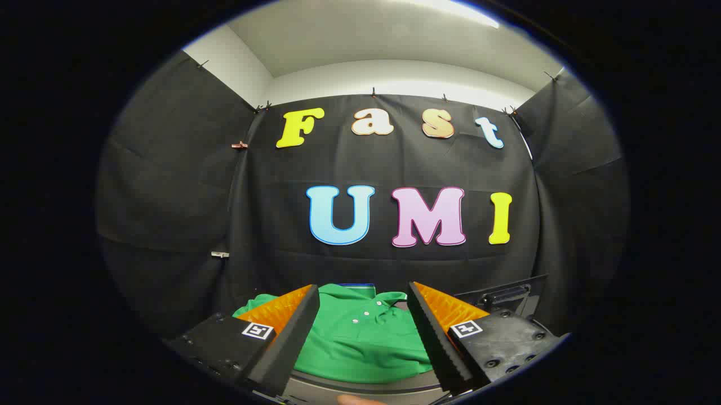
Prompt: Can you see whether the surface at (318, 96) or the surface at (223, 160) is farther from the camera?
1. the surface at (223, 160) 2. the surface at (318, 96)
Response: 2.

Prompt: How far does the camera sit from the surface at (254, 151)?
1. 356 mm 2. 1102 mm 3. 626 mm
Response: 2.

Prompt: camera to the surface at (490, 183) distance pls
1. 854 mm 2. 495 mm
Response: 1.

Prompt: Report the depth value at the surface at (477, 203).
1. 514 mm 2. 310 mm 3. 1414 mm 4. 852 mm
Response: 4.

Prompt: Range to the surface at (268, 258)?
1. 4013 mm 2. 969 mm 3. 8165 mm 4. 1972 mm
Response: 2.

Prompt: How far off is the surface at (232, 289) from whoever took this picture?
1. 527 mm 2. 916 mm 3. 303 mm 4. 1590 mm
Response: 2.

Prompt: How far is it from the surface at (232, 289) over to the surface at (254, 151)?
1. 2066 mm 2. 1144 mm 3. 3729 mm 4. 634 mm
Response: 2.

